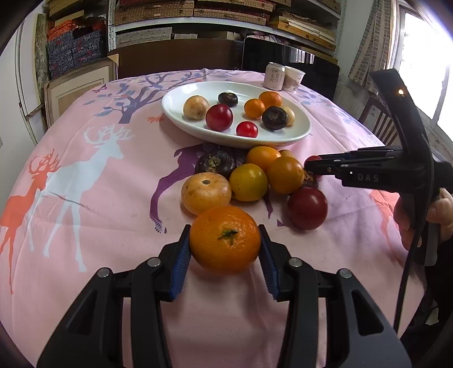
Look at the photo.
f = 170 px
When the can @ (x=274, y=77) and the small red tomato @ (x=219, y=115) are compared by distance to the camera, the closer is the small red tomato.
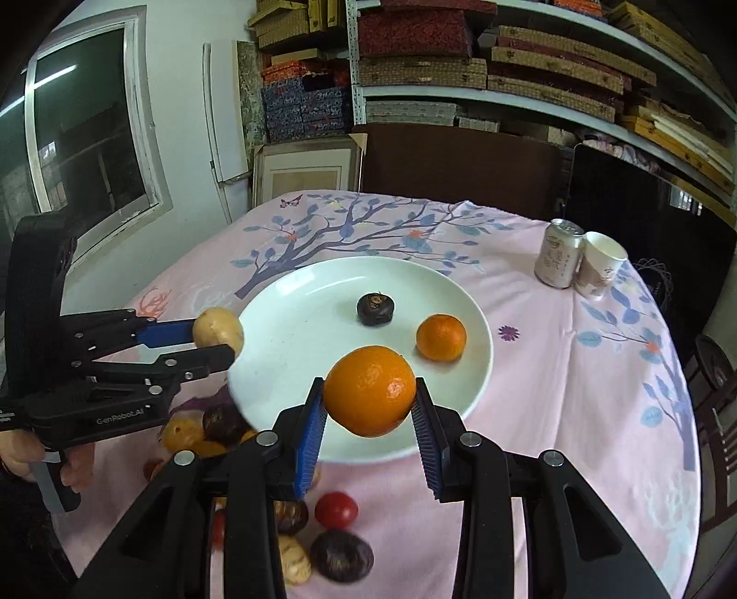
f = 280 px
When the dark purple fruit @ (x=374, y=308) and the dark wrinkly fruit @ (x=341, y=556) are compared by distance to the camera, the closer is the dark wrinkly fruit.
